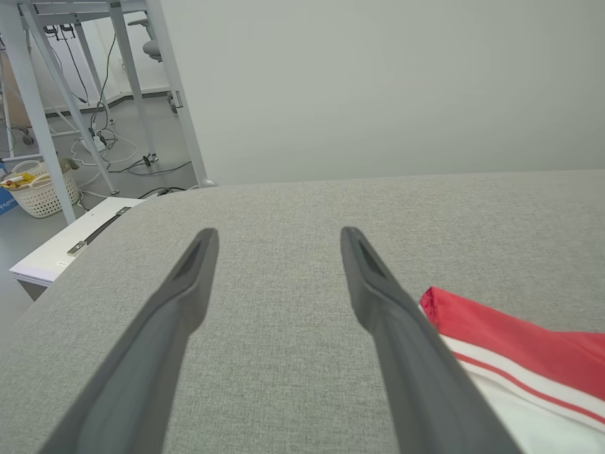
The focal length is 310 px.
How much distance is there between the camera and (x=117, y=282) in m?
0.31

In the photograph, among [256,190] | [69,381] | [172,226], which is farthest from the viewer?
[256,190]

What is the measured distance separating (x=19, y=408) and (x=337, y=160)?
2.055 ft

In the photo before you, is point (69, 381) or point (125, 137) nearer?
point (69, 381)

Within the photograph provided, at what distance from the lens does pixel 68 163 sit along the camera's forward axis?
1238mm

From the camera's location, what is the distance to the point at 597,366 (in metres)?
0.19

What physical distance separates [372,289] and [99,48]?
3098 mm

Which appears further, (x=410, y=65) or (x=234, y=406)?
(x=410, y=65)

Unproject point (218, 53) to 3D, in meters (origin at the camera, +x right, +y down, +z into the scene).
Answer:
(-0.162, -0.338, 0.565)

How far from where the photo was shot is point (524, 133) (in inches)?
23.88

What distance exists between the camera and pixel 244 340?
23.9 cm

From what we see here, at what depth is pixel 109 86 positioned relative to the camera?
7.986 feet

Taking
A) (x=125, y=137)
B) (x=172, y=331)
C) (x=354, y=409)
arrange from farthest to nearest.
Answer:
(x=125, y=137)
(x=354, y=409)
(x=172, y=331)

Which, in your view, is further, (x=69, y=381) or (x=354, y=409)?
(x=69, y=381)

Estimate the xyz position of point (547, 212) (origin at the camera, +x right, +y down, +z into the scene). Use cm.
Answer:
(25.1, -1.5, 33.7)

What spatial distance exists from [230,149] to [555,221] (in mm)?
582

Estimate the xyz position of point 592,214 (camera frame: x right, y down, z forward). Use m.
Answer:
(0.292, -0.013, 0.330)

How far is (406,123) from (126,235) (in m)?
0.54

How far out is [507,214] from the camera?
13.34 inches

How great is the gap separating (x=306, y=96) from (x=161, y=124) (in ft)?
6.09

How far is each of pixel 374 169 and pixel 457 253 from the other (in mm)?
417

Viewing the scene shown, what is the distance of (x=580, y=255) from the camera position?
281 millimetres

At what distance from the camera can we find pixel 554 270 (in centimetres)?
27.1
